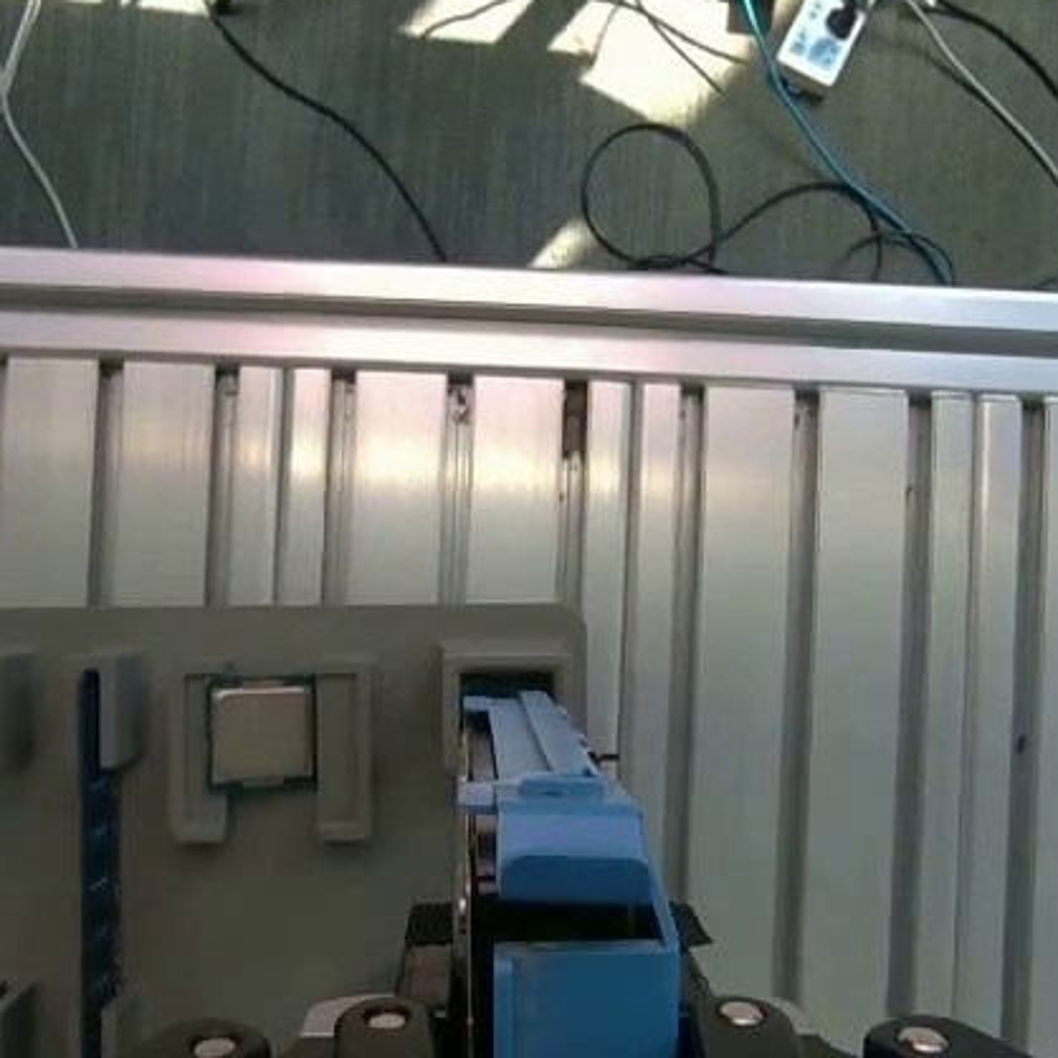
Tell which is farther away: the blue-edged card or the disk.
The blue-edged card
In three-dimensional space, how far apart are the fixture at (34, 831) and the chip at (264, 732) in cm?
8.6 centimeters
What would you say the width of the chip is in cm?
3.2 centimeters
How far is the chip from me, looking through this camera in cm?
32.4 centimeters
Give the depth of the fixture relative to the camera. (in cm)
33.0 centimeters
